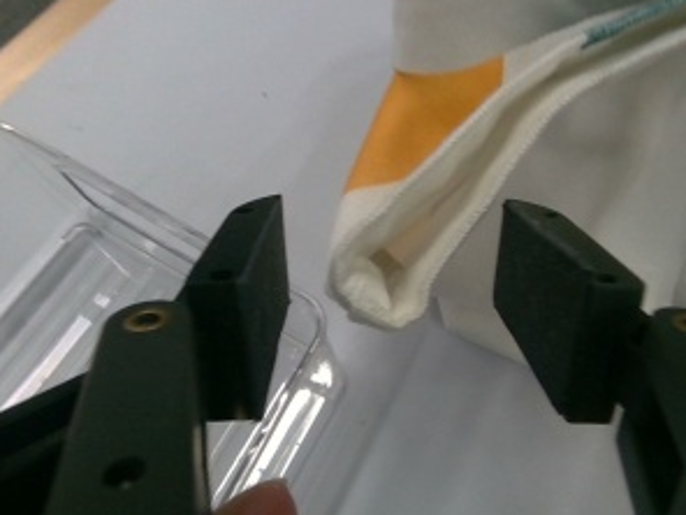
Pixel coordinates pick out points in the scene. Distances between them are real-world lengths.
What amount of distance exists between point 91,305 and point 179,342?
0.180 m

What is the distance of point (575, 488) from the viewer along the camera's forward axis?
0.595ft

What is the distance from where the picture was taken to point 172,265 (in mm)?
232

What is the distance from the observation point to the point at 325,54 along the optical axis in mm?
277

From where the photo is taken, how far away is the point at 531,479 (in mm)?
184

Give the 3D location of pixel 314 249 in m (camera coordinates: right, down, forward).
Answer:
(-0.013, -0.004, 0.229)

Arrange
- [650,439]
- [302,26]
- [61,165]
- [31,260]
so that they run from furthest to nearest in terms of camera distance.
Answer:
[302,26]
[61,165]
[31,260]
[650,439]

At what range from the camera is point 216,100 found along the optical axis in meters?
0.270

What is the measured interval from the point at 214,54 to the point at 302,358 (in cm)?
18.1

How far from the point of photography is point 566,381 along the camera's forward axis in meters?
0.083

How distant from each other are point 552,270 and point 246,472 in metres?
0.152

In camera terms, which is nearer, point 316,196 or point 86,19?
point 316,196

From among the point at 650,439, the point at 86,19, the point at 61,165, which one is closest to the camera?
the point at 650,439

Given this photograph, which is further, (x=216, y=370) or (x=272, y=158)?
(x=272, y=158)

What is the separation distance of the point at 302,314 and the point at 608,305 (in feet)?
0.506

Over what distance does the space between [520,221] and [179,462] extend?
76 millimetres

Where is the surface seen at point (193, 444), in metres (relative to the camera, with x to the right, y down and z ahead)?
(-0.016, 0.020, 0.056)

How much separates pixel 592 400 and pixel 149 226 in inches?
8.31

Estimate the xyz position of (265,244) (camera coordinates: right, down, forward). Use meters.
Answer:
(-0.014, -0.002, 0.095)

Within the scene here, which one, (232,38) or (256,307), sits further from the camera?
(232,38)

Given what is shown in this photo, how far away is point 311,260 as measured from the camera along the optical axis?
0.746 feet

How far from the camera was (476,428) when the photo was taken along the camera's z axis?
0.194 meters

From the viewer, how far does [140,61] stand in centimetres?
28.6
